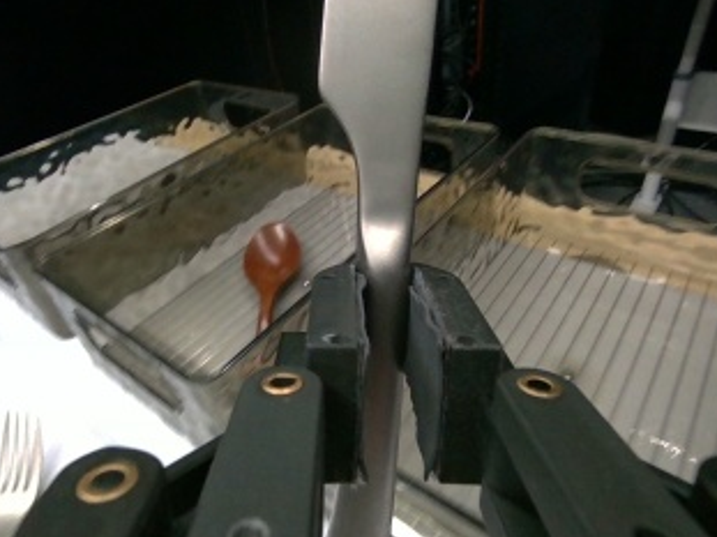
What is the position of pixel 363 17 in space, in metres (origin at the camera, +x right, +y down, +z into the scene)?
(0.001, -0.042, 0.084)

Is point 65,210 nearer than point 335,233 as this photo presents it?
No

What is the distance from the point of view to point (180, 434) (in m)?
0.255

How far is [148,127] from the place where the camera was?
1.623ft

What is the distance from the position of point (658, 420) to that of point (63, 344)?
34.5cm

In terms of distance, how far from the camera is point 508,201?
0.354 m

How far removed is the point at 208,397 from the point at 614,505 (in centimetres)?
16.9

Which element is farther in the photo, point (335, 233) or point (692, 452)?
point (335, 233)

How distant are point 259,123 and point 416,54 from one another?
0.331 meters

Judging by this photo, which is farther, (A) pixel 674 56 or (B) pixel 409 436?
(A) pixel 674 56

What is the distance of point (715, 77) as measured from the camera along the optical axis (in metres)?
1.374

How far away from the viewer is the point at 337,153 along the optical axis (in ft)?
1.422

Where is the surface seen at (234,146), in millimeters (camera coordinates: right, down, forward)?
(-96, -94, 379)

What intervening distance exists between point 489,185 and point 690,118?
4.687 ft

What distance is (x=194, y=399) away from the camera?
7.86 inches

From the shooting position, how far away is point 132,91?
1.011m

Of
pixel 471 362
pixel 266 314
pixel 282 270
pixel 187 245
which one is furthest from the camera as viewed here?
pixel 187 245

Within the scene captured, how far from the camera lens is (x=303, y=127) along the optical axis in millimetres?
419

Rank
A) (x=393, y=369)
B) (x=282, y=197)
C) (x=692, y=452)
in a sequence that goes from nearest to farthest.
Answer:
(x=393, y=369)
(x=692, y=452)
(x=282, y=197)

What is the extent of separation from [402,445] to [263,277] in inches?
5.91

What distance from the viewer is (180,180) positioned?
1.148 ft

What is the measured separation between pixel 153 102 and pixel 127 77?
1.942ft

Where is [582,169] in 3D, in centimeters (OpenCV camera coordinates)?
(14.4, -6.4, 33.0)
